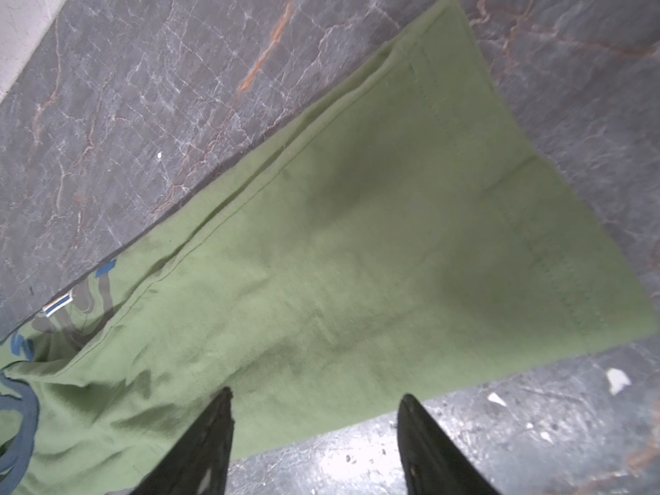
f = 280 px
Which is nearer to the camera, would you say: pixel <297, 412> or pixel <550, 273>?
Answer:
pixel <550, 273>
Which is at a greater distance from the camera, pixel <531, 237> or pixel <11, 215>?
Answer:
pixel <11, 215>
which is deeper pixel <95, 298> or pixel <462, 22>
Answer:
pixel <95, 298>
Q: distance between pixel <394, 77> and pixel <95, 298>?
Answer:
approx. 28.6 cm
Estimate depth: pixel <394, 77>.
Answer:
approx. 14.0 cm
